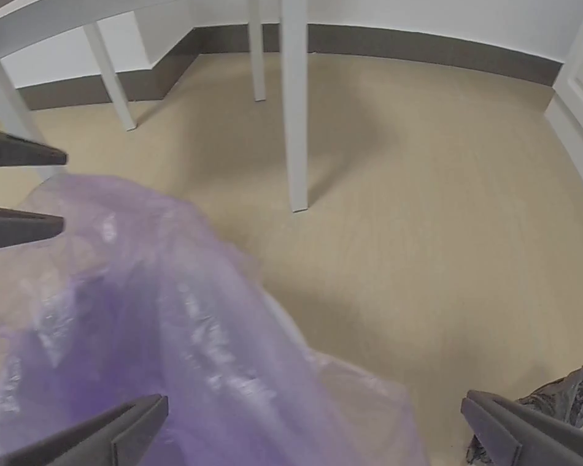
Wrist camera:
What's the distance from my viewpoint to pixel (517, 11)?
67.8 centimetres.
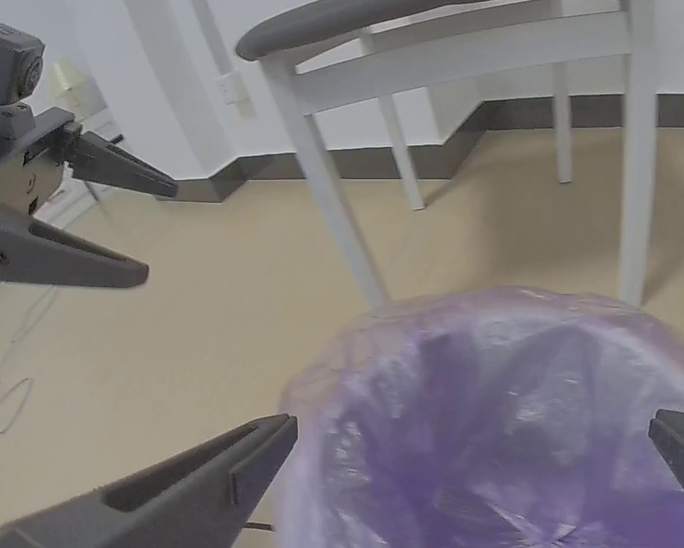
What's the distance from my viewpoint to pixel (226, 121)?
123.4 centimetres.
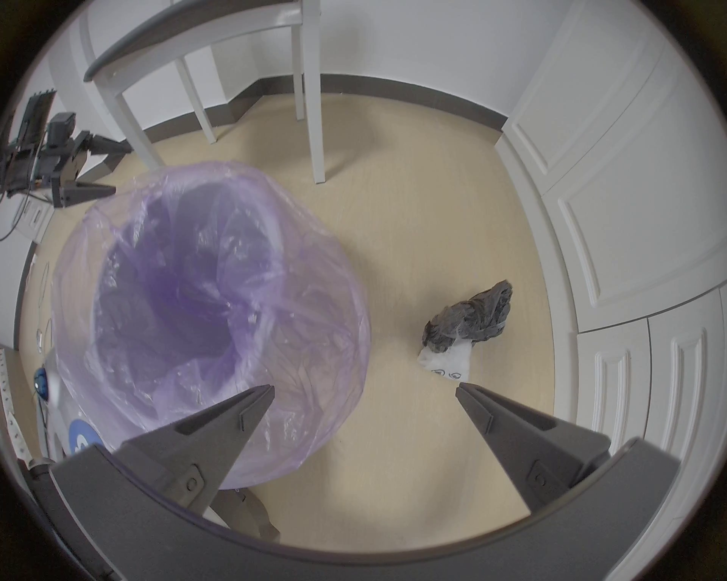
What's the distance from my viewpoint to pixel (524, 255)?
45.6 centimetres.
